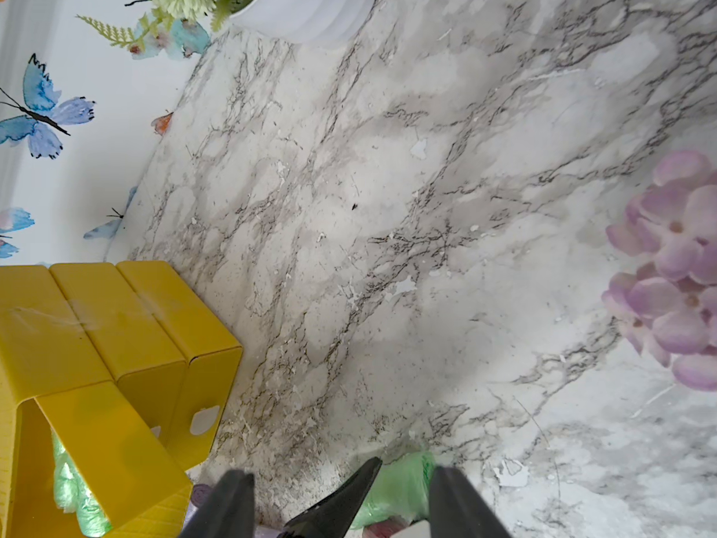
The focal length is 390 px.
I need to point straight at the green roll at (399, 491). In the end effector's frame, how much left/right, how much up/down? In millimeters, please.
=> right by 59 millimeters / down by 228 millimeters
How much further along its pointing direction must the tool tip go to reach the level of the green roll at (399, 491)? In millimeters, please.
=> 166 millimeters
